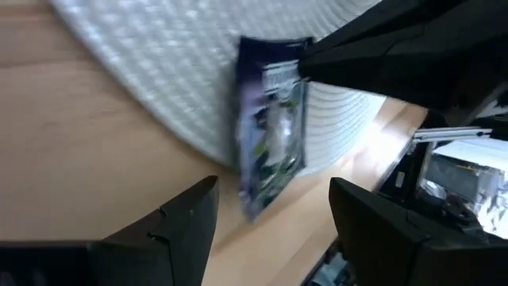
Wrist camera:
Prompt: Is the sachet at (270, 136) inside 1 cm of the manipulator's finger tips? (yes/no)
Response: No

